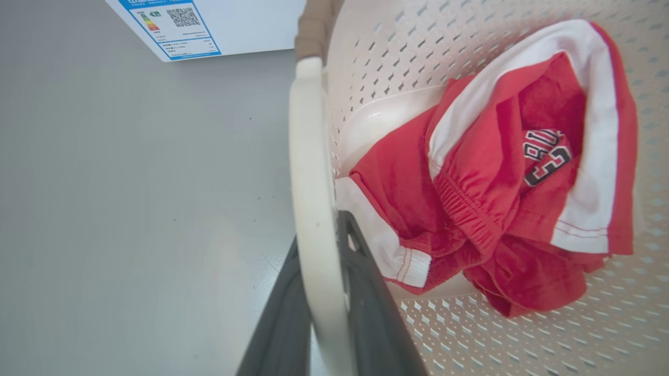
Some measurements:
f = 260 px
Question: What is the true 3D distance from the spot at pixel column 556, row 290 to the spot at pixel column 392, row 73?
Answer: 19.4 cm.

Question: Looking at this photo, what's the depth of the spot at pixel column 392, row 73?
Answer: 17.7 cm.

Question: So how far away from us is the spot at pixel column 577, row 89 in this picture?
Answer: 16.7 cm.

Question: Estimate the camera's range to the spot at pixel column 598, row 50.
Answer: 15.6 cm.

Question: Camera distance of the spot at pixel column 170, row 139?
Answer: 22.6 cm.

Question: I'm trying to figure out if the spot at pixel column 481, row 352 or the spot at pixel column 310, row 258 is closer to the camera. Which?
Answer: The spot at pixel column 310, row 258.

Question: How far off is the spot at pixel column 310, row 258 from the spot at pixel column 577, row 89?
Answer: 21.6 cm.

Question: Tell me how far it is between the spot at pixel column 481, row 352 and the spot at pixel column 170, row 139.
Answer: 29.4 cm.

